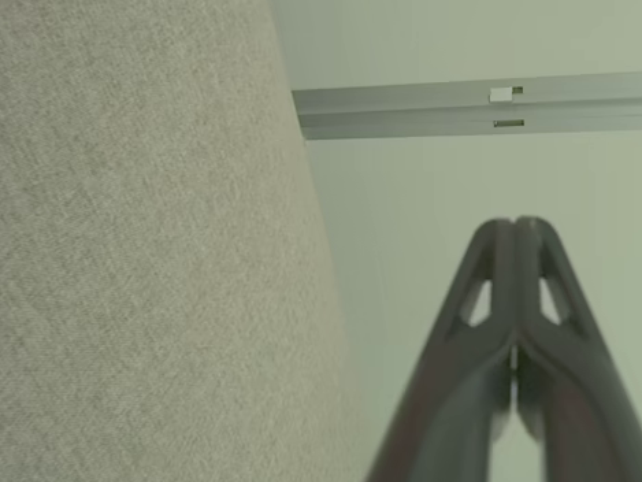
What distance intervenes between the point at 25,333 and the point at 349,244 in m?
0.662

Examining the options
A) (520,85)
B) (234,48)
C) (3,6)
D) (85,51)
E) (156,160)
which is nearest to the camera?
(3,6)

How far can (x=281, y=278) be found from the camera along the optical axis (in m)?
0.380

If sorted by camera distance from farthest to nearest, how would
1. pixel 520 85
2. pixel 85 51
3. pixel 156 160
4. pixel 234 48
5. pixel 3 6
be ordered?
pixel 520 85, pixel 234 48, pixel 156 160, pixel 85 51, pixel 3 6

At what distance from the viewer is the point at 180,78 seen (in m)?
0.285

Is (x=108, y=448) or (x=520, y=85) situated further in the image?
(x=520, y=85)

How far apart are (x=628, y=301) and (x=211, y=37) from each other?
0.657m

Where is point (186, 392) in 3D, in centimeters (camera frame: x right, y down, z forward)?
(-5.1, 6.0, 29.0)

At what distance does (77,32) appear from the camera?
0.230 metres

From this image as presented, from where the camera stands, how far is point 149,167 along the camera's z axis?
0.878 feet

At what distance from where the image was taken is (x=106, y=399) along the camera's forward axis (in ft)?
0.804

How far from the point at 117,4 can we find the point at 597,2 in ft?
1.662

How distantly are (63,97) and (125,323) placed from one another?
0.078 metres

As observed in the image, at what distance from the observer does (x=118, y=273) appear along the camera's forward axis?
250 mm

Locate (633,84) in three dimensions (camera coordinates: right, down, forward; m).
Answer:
(0.315, -0.161, 0.626)

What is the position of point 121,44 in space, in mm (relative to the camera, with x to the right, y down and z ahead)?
(-68, -69, 251)

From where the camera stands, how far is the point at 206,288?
0.304 m

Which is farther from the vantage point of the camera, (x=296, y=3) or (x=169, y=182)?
(x=296, y=3)

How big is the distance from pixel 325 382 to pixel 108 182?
0.774 feet

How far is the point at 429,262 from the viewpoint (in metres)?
0.847

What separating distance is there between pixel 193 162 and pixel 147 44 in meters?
0.051

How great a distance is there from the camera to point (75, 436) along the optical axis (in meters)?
0.233
